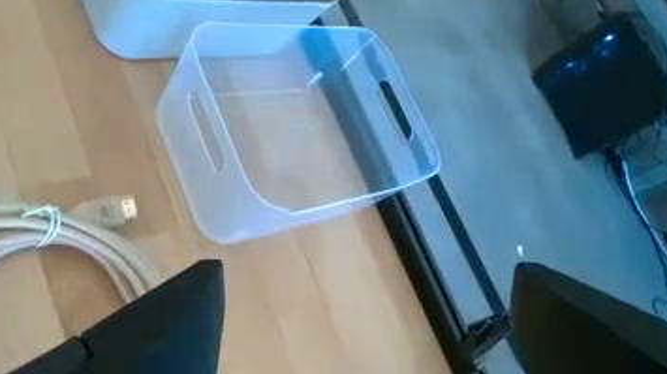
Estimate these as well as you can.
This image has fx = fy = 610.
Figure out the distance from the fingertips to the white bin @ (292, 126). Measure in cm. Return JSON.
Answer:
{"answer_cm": 42.0}
